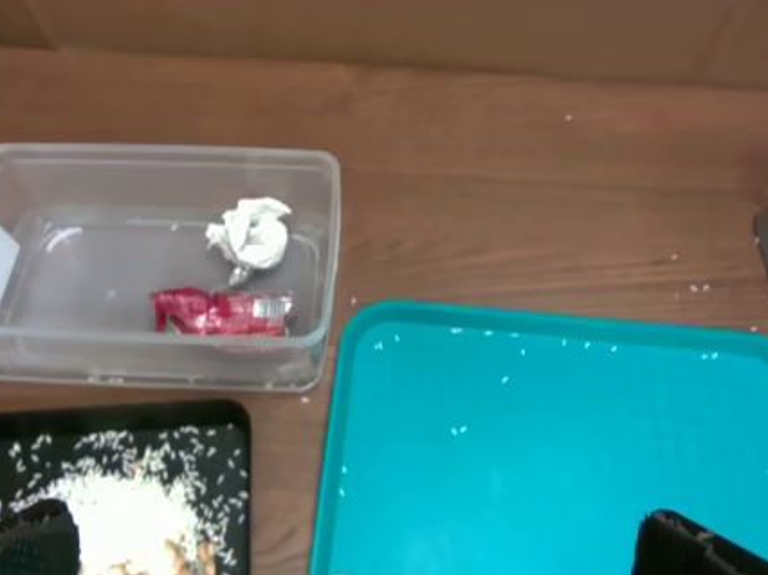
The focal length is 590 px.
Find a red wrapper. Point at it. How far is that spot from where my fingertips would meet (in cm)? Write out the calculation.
Where the fingertips would meet: pixel (352, 533), depth ≈ 9.5 cm
Red wrapper: pixel (195, 312), depth ≈ 50.6 cm
Forward = object depth - fingertip depth = 50.6 - 9.5 = 41.1 cm
Right of the fingertips ≈ -14.0 cm
Down from the fingertips ≈ -4.5 cm
Distance = √(forward² + right² + down²) = √(41.1² + (-14.0)² + (-4.5)²) = 43.7 cm
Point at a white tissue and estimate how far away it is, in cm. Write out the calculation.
Position in the image: (251, 240)
Edges: (238, 206), (271, 268)
Apparent span = √((271 - 238)² + (268 - 206)²) = 70 px
Physical span ≈ 6.3 cm
Distance = focal length × physical span / apparent span = 590 × 6.3 / 70 = 53.1 cm
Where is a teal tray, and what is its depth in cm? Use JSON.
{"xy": [530, 426], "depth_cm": 49.7}
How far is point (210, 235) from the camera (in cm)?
55.5
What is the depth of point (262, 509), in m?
0.47
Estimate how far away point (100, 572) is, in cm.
44.1
